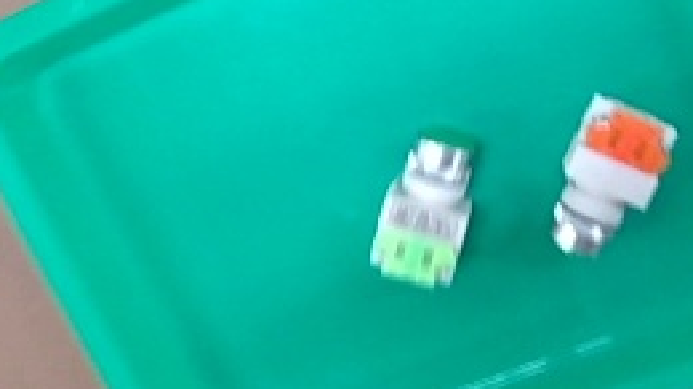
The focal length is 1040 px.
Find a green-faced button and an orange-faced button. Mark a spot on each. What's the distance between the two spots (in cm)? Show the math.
Green-faced button: at (422, 222), depth ~ 43.7 cm
Orange-faced button: at (617, 166), depth ~ 41.9 cm
Offset in the image plane ~ 8.2 cm
Depth offset = 43.7 - 41.9 = 1.8 cm
Distance = sqrt(offset in the image plane**2 + depth offset**2) = sqrt(8.2**2 + 1.8**2) = 8.4 cm
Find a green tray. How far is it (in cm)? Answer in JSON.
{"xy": [219, 243], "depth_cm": 47.7}
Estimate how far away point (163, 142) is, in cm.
46.4
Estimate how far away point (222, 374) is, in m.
0.497
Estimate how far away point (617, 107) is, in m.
0.420
